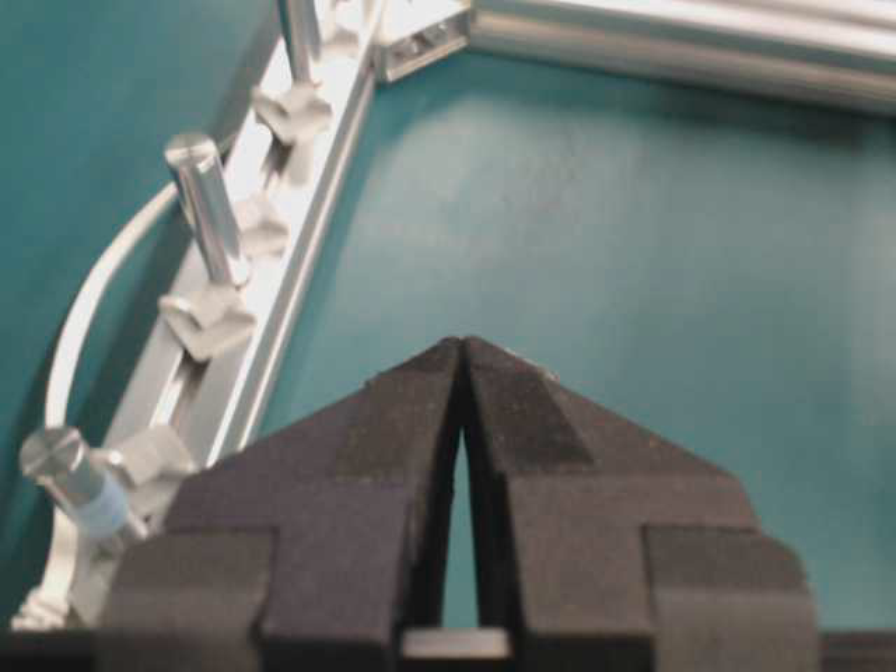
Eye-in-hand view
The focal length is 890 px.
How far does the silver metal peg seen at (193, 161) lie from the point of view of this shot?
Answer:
0.214 metres
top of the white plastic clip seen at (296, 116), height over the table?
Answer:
0.036 metres
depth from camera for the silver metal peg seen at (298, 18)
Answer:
0.276 metres
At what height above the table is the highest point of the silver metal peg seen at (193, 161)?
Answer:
0.083 metres
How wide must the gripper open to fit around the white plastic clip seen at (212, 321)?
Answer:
0.020 metres
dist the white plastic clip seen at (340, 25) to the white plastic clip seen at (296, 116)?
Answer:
0.043 metres
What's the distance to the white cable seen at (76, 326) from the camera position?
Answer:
0.278 metres
